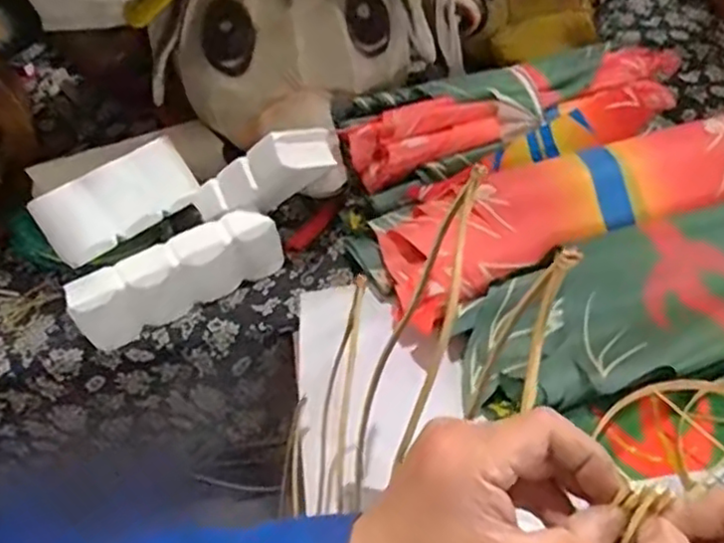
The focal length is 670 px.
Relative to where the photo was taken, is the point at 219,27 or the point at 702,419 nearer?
the point at 702,419

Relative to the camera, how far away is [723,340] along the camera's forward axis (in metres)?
0.803

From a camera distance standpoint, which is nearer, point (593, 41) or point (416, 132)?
point (416, 132)

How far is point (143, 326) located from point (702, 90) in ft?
3.373

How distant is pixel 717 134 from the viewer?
0.926m

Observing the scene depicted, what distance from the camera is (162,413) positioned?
1.049 metres

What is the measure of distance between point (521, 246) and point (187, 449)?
2.017 ft

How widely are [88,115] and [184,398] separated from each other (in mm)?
592

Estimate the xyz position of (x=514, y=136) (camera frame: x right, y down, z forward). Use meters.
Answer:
(0.216, -0.191, 0.947)

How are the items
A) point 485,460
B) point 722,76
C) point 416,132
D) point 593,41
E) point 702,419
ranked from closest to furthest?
point 485,460
point 702,419
point 416,132
point 593,41
point 722,76

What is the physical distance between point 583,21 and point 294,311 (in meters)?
0.639

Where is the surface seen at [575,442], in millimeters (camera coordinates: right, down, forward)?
(92, 73, 286)

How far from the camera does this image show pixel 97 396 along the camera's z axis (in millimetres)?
999

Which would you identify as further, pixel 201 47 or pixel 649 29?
pixel 649 29

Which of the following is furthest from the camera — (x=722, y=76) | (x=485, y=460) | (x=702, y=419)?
(x=722, y=76)

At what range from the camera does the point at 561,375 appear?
818mm

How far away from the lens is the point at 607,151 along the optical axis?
3.010ft

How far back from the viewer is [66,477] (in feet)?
3.580

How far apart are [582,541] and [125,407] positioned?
0.890 metres

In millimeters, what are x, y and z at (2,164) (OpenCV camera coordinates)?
(-516, -154, 988)

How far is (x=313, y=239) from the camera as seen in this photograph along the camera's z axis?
1008 mm

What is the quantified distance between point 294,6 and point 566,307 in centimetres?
52.1

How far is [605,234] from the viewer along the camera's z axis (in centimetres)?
86.6
